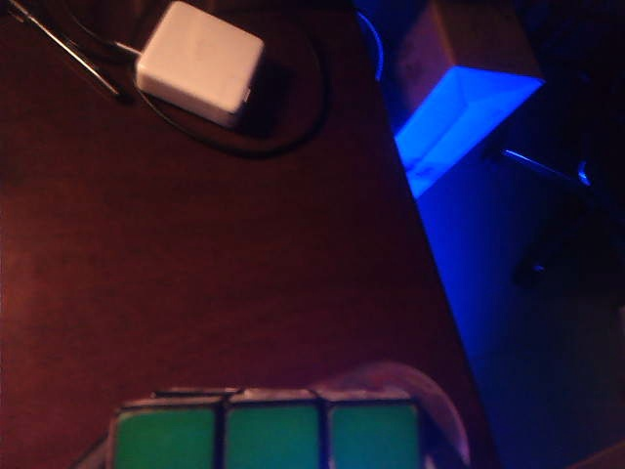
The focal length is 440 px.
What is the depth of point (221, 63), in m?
0.339
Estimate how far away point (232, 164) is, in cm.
34.4
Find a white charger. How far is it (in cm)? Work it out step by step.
Pixel: (199, 60)
Edge pixels: (150, 40), (249, 87)
Apparent span = sqrt((249 - 150)^2 + (87 - 40)^2) = 110 px
True span: about 7.8 cm
Depth = focal length * true span / apparent span = 440 * 7.8 / 110 = 31.2 cm
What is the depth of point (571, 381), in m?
1.318
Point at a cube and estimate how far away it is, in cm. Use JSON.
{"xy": [269, 434], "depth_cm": 8.5}
